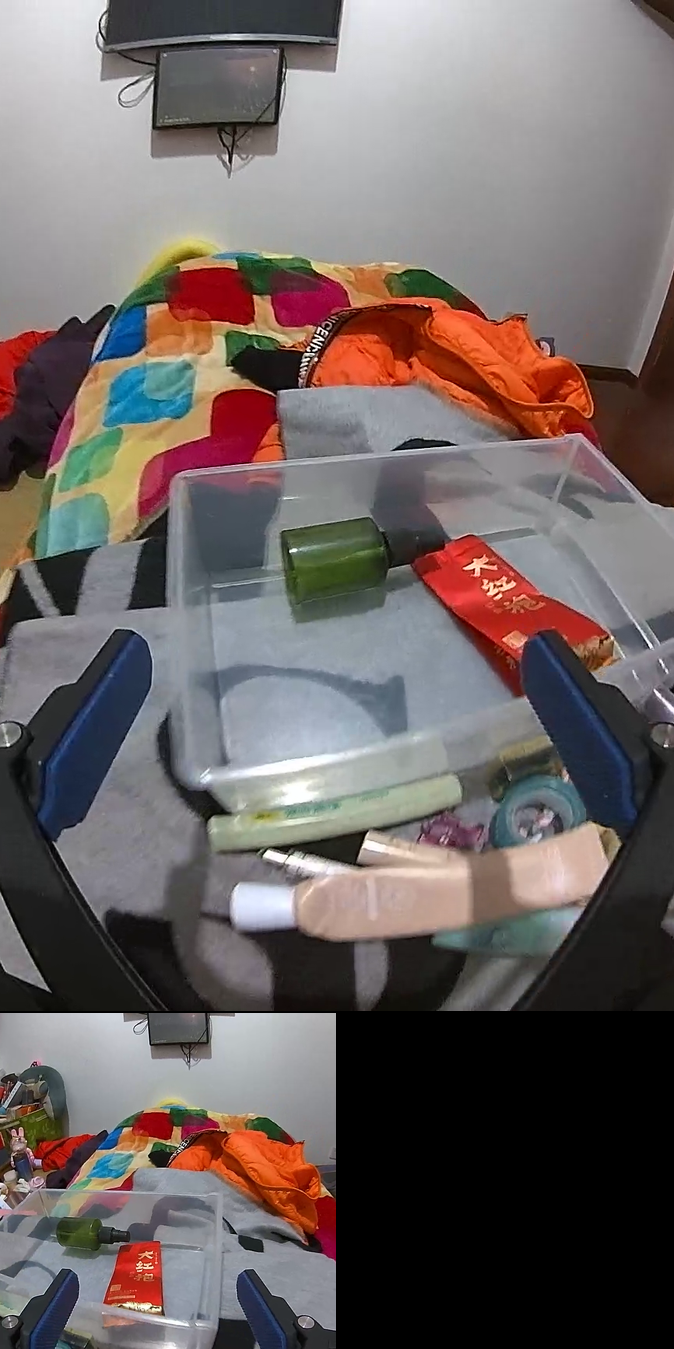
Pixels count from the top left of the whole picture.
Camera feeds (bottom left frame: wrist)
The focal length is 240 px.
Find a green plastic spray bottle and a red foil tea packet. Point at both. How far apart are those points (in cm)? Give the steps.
Green plastic spray bottle: pixel (83, 1232), depth: about 29.4 cm
Red foil tea packet: pixel (136, 1278), depth: about 24.7 cm
Offset across the image: about 8.3 cm
Depth offset = 29.4 - 24.7 = 4.7 cm
Total distance = sqrt(offset across the image^2 + depth offset^2) = sqrt(8.3^2 + 4.7^2) = 9.5 cm
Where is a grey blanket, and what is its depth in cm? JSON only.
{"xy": [277, 1276], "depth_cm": 23.8}
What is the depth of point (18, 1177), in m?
1.095
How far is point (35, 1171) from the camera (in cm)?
120.9
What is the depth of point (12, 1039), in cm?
145.1
